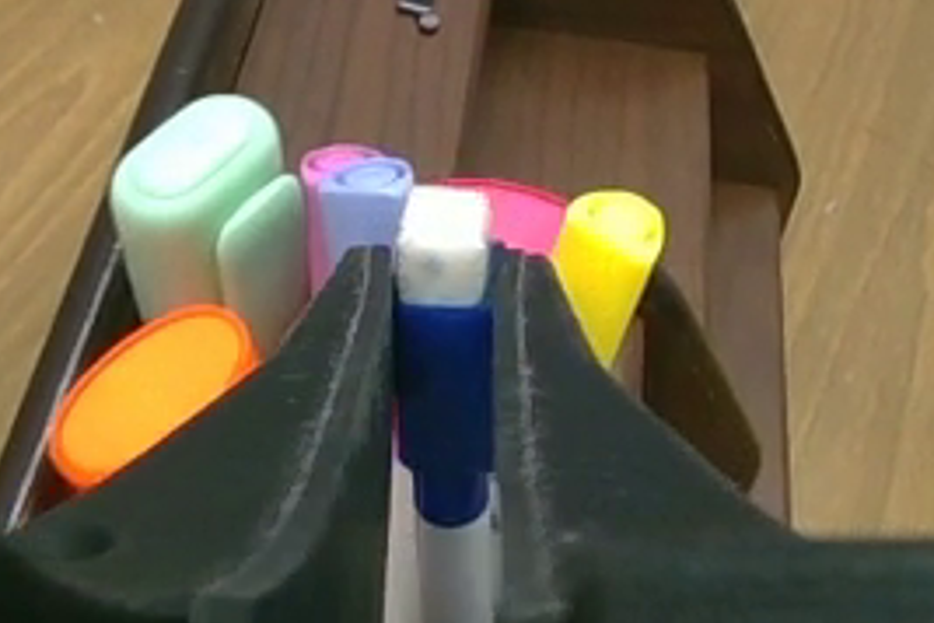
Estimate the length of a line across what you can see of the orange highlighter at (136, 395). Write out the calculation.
Real size ≈ 2.6 cm
Edge pixels: (49, 461), (237, 320)
Apparent size = √((237 − 49)² + (461 − 320)²) = 235 px
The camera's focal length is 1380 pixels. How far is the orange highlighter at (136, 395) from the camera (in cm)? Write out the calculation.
Distance from the camera = focal length × real size / apparent size = 1380 × 2.6 / 235 = 15.3 cm
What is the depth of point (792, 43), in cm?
43.4
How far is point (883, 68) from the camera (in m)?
0.428
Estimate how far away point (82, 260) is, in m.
0.181
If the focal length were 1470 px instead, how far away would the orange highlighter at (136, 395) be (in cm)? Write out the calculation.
Distance from the camera = focal length × real size / apparent size = 1470 × 2.6 / 235 = 16.3 cm
